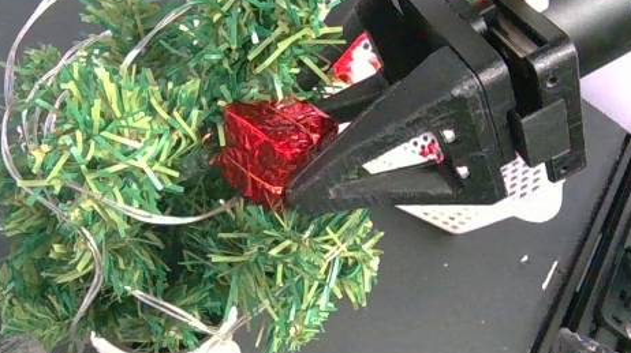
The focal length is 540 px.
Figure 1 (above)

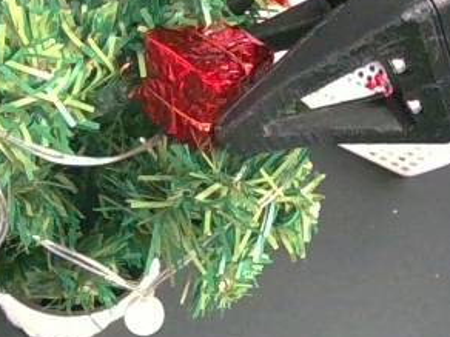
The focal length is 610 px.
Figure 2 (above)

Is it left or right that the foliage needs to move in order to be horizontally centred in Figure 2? Right
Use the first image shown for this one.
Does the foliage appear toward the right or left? Left
